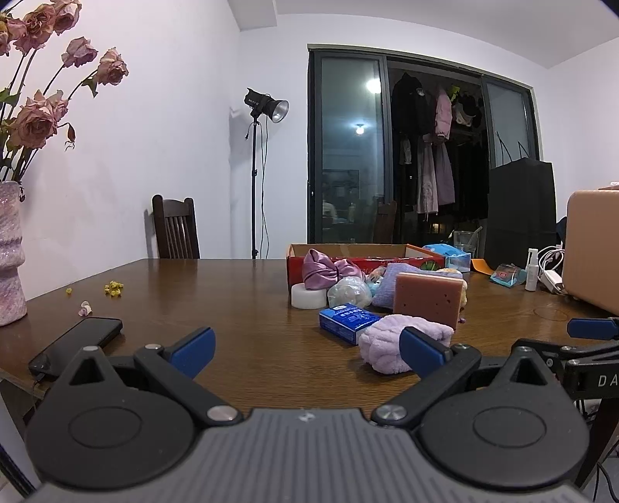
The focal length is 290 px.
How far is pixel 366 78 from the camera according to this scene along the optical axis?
2.049 metres

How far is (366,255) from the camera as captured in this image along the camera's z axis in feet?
2.475

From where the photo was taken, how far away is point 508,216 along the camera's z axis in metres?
0.671

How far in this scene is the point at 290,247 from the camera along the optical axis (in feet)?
2.262

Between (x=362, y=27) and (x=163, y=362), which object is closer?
(x=163, y=362)

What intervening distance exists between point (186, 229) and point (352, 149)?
1.486 m

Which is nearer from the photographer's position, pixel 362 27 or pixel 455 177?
pixel 362 27

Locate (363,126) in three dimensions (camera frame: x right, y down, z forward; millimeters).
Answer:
(446, -1067, 2137)

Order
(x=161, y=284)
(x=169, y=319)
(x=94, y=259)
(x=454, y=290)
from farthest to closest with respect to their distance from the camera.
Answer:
(x=94, y=259) → (x=161, y=284) → (x=169, y=319) → (x=454, y=290)

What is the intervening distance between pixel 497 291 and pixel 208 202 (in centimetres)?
156.7

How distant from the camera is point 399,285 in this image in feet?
1.292

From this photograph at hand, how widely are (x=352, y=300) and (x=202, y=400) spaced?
14.42 inches

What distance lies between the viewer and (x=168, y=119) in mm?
1029

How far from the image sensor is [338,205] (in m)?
2.258

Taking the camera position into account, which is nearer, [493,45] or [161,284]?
[161,284]

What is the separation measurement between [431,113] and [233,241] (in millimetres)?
2267

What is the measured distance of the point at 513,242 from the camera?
64.5 cm

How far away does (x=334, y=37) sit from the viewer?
1900 millimetres

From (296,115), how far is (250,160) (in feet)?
1.613

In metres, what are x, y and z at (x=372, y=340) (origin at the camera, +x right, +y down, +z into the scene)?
(0.062, 0.078, 0.266)

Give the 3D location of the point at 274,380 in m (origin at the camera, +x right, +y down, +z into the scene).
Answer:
(-0.032, 0.115, 0.255)

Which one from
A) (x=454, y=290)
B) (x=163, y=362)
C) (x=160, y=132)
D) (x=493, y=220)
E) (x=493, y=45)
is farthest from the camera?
(x=493, y=45)

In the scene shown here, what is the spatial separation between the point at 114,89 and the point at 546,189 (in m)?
1.281
